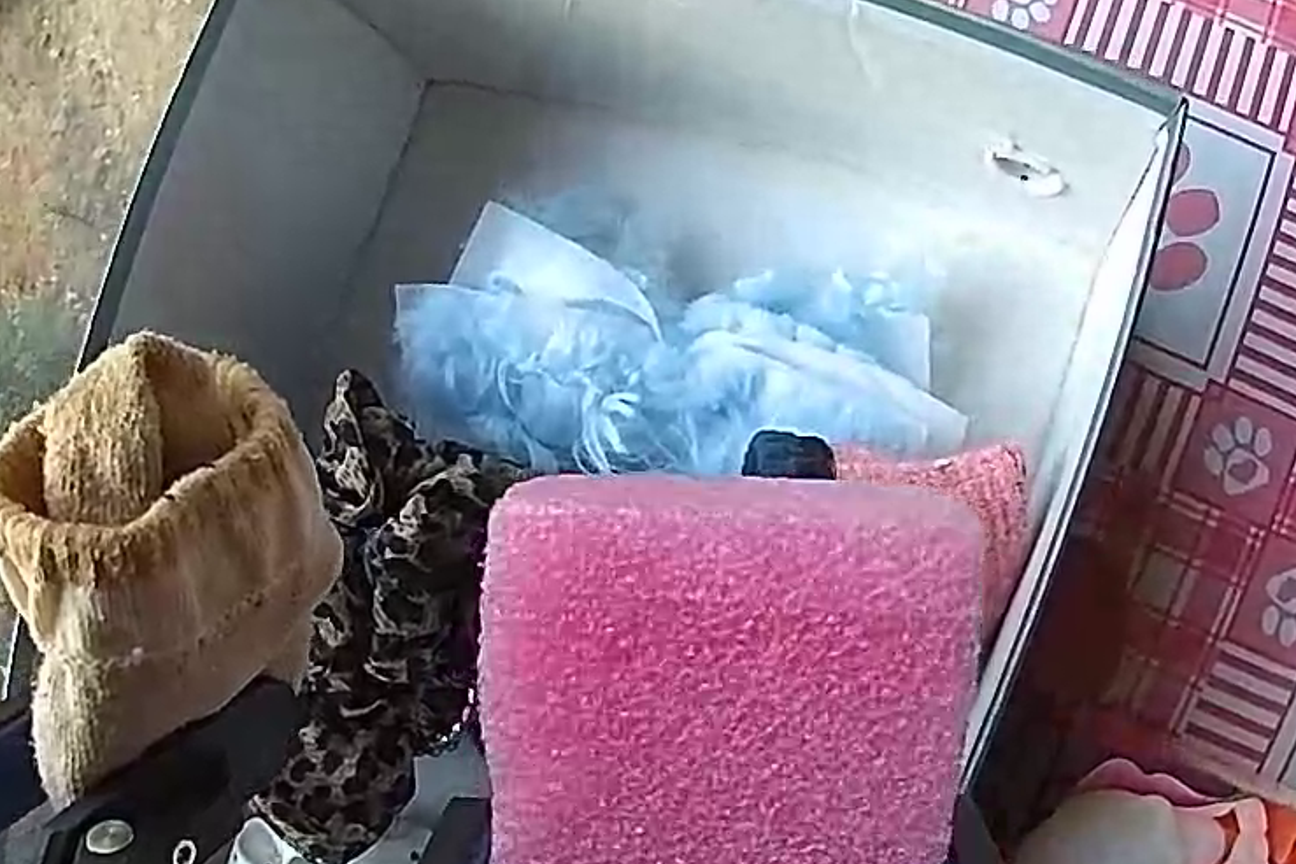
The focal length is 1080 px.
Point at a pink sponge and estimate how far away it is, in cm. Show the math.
Position in the image: (725, 680)
Edge pixels: (491, 782), (951, 812)
Size in pixels = √((951 - 491)² + (812 - 782)²) = 461 px
Real size ≈ 4.5 cm
Distance from the camera = focal length × real size / size in pixels = 1080 × 4.5 / 461 = 10.5 cm
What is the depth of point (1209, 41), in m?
0.245
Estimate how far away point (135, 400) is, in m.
0.126
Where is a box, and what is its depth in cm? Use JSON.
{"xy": [384, 79], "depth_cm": 27.0}
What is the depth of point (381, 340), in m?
0.294
